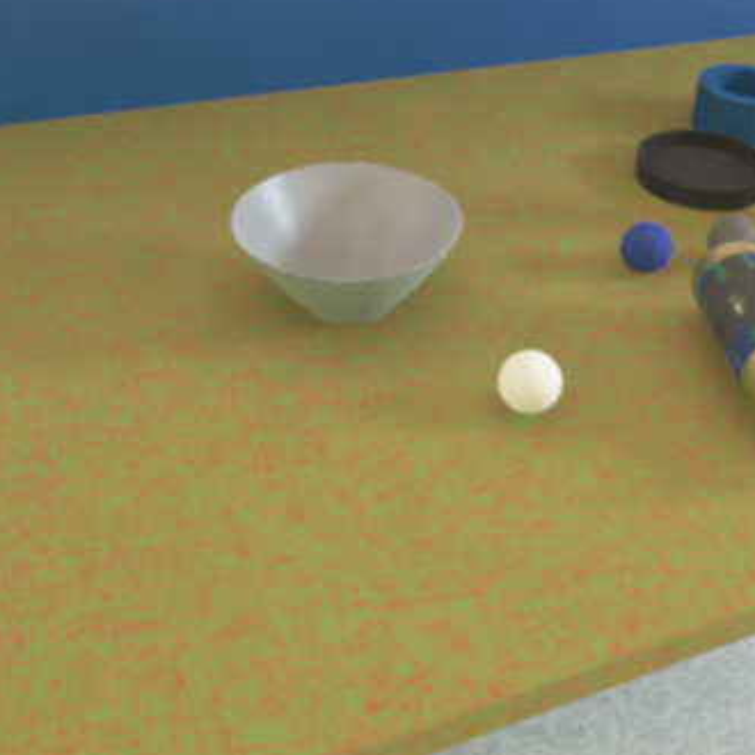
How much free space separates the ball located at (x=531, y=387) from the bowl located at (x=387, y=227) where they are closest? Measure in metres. 0.09
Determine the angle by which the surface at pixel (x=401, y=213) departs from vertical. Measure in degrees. 34
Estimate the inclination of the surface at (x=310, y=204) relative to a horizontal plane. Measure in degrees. 56
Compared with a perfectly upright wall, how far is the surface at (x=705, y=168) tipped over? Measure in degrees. 90
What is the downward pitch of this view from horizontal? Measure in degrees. 39
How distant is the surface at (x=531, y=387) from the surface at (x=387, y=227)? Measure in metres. 0.22
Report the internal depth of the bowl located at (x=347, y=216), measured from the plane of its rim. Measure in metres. 0.07
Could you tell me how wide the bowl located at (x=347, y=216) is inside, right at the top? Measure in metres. 0.17
